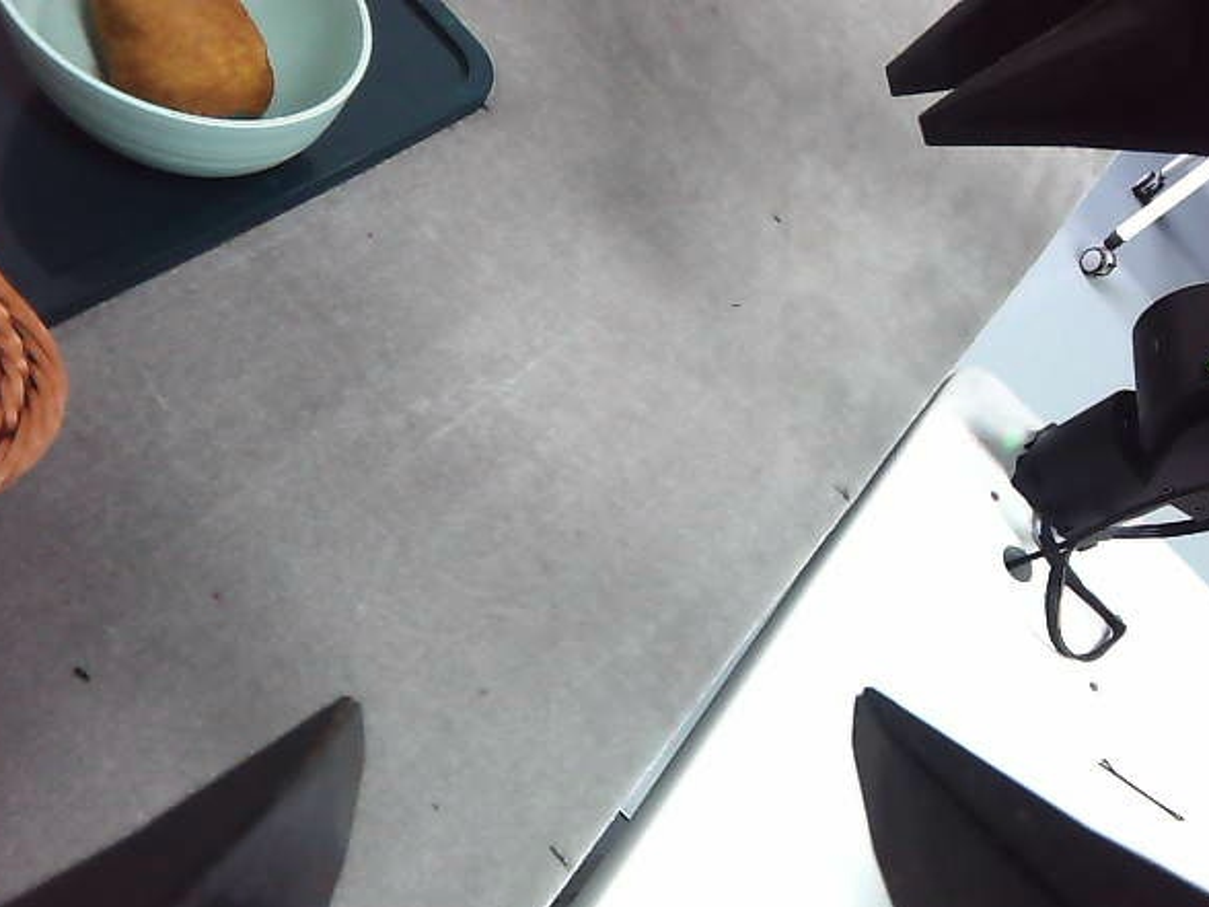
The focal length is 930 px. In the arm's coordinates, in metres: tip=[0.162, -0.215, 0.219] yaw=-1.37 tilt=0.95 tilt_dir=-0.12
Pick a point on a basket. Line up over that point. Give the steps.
Basket: pixel (1, 360)
Where the gripper would land: (349, 901)
Offset right in the picture ≈ -0.117 m
Offset up in the picture ≈ 0.114 m
Picture right, in the arm's axes = (cos(yaw), sin(yaw)) = (cos(-1.37), sin(-1.37)) = (0.199, -0.980)
Picture up, in the arm's axes = (-sin(yaw), cos(yaw)) = (0.980, 0.199)
Move = offset right * picture right + offset up * picture up = -0.117 * (0.199, -0.980) + 0.114 * (0.980, 0.199) = (0.088, 0.137) m
Target = tip + move = (0.162, -0.215) + (0.088, 0.137) = (0.250, -0.078) m
Distance to move = sqrt(0.088^2 + 0.137^2) = 0.163 m
Lined up before moving (within 0.02 m)? 0.163 >= 0.02, so no
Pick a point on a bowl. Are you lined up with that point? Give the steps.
Bowl: pixel (319, 40)
Where the gripper would land: (349, 901)
Offset right in the picture ≈ -0.063 m
Offset up in the picture ≈ 0.302 m
Picture right, in the arm's axes = (cos(yaw), sin(yaw)) = (cos(-1.37), sin(-1.37)) = (0.199, -0.980)
Picture up, in the arm's axes = (-sin(yaw), cos(yaw)) = (0.980, 0.199)
Move = offset right * picture right + offset up * picture up = -0.063 * (0.199, -0.980) + 0.302 * (0.980, 0.199) = (0.283, 0.122) m
Target = tip + move = (0.162, -0.215) + (0.283, 0.122) = (0.445, -0.093) m
Distance to move = sqrt(0.283^2 + 0.122^2) = 0.308 m
Lined up (within 0.02 m)? 0.308 >= 0.02, so no
